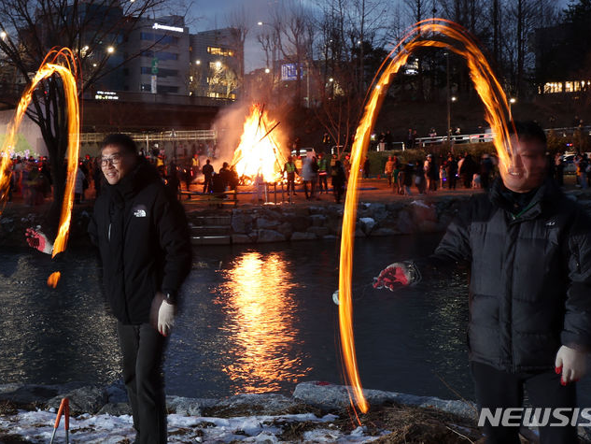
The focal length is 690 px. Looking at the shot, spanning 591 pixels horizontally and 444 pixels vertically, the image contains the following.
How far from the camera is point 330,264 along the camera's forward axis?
55.3 feet

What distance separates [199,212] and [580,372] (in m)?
20.2

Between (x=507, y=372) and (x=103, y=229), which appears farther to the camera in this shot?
(x=103, y=229)

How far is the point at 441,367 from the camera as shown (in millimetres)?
7749

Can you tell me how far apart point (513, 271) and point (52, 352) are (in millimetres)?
6895

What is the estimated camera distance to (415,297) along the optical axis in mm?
11989

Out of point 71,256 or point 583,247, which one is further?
point 71,256

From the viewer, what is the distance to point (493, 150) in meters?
42.0

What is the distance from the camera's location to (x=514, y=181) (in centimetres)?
330

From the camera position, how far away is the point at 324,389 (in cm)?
594

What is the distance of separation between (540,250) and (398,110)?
7183cm

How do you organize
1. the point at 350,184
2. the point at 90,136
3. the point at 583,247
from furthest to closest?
the point at 90,136, the point at 350,184, the point at 583,247

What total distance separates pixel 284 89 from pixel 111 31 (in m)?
47.2

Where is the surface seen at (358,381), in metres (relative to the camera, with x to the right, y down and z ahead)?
(0.64, 1.64, 7.03)

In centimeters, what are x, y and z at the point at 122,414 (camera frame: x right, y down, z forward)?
(-142, 159, 562)

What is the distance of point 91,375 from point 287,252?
1193 cm

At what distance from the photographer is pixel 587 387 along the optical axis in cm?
697

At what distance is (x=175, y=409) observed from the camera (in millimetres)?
5727

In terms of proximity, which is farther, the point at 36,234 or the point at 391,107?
the point at 391,107

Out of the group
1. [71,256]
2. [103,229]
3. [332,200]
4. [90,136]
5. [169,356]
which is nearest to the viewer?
[103,229]

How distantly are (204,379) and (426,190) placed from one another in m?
23.7

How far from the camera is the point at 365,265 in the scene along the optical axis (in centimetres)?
1635

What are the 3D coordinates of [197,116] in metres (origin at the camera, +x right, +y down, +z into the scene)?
(-10.86, -11.69, 75.74)
